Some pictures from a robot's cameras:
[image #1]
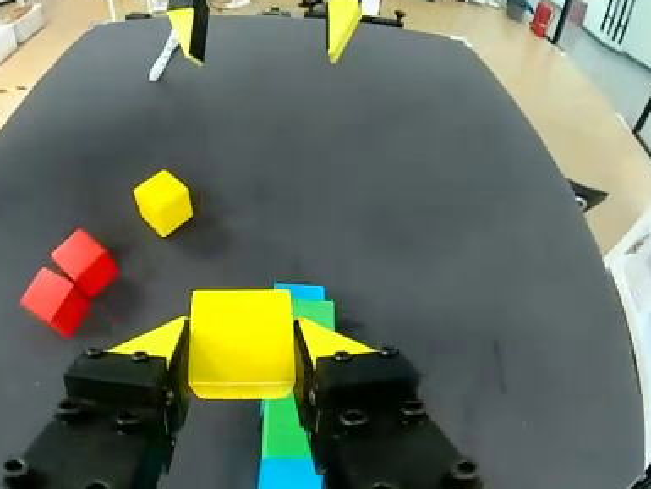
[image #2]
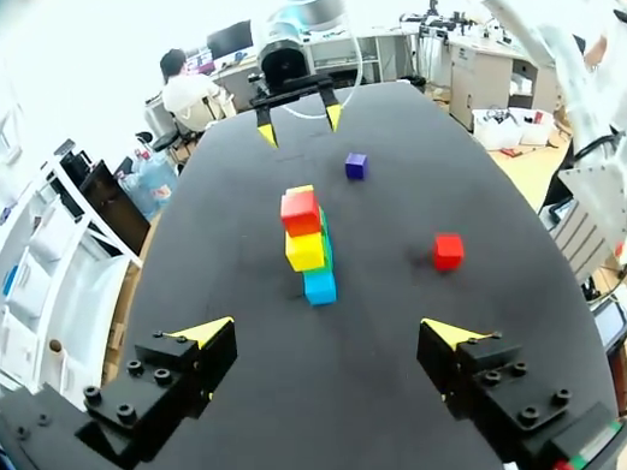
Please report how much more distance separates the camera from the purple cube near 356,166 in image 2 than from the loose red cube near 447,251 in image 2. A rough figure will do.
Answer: approx. 5 inches
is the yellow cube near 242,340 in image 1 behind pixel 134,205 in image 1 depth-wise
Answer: no
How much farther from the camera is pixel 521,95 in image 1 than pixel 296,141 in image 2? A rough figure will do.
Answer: 61 inches
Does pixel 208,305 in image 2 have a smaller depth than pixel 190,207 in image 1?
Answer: no
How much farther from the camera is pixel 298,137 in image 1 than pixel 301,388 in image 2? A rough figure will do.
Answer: 4 inches
